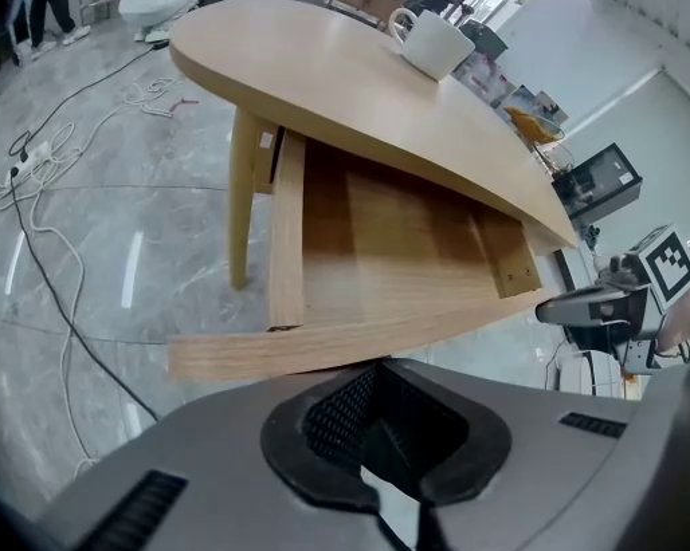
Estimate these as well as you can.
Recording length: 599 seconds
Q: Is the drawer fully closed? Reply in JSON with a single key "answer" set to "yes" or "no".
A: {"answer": "no"}
Q: Quick one: depth of pixel (x=469, y=174) in cm? Format: JSON
A: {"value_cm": 13.6}
Q: Which is the more distant of pixel (x=483, y=161) and pixel (x=486, y=115)? Format: JSON
A: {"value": "pixel (x=486, y=115)"}
Q: Of pixel (x=206, y=169) and the coffee table located at (x=351, y=67), which has the smaller depth? Format: JSON
A: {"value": "coffee table located at (x=351, y=67)"}
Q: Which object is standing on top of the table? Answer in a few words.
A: A white mug.
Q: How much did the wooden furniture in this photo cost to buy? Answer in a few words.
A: Can't tell from the photo.
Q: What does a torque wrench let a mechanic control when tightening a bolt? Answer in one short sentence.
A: It lets the mechanic control how much turning force is applied to the bolt.
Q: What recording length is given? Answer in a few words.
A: 599 seconds.
